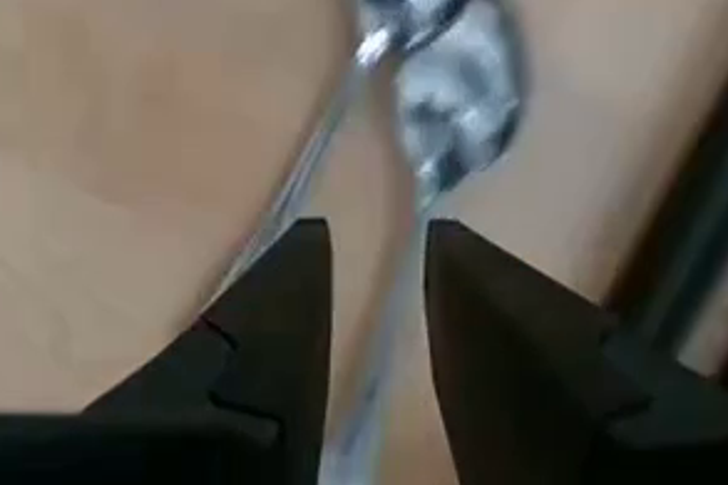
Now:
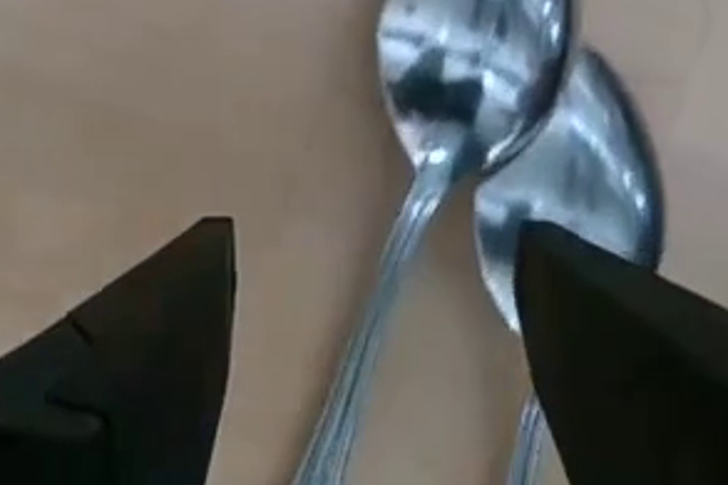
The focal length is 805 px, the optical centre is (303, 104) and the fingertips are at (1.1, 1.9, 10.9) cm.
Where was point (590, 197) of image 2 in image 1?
[476, 88]
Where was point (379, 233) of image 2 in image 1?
[332, 81]
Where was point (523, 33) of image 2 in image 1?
out of view
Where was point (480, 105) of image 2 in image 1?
[412, 5]
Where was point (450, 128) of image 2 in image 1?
[390, 17]
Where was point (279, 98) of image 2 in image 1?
out of view
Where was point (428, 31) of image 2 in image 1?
out of view
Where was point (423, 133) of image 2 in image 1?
[372, 18]
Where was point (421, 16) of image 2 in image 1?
out of view
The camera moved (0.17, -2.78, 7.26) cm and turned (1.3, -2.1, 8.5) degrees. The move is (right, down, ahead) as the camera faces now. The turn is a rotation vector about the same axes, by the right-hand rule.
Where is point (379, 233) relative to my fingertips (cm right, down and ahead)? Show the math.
In image 1: (332, 81)
Lens distortion: small
With the camera's turn undone = (332, 81) rotated by (-1.3, 2.1, -8.5) degrees = (359, 93)
Parallax in y = 93 − 233 = -140 px
Pixels from centre = 93 − 104 = -11 px
Depth = (focal length × move down − pixels from centre × move ahead) / parallax = (805 × (-2.78) − (-11) × 7.26) / (-140) = (-2237.9 − (-79.86)) / (-140) = -2158.04 / (-140) = 15.4 cm
Right of the camera = (x − centre x) × depth / focal length = (379 − 303) × 15.4 / 805 = 1.5 cm
Down from the camera = (y − centre y) × depth / focal length = (233 − 104) × 15.4 / 805 = 2.5 cm
From the fingertips = (right, down, depth) − fingertips = (1.5, 2.5, 15.4) − (1.1, 1.9, 10.9) = (0.4, 0.6, 4.5) cm
Would the fingertips close on that exact spot? no
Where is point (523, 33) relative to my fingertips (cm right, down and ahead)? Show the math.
In image 1: out of view, so can't triangulate
Depth ≈ 14.6 cm
Right of the camera = (x − centre x) × depth / focal length = (523 − 303) × 14.6 / 805 = 4.0 cm
Down from the camera = (y − centre y) × depth / focal length = (33 − 104) × 14.6 / 805 = -1.3 cm
From the fingertips = (right, down, depth) − fingertips = (4.0, -1.3, 14.6) − (1.1, 1.9, 10.9) = (2.9, -3.2, 3.7) cm
Would the fingertips close on that exact spot? no
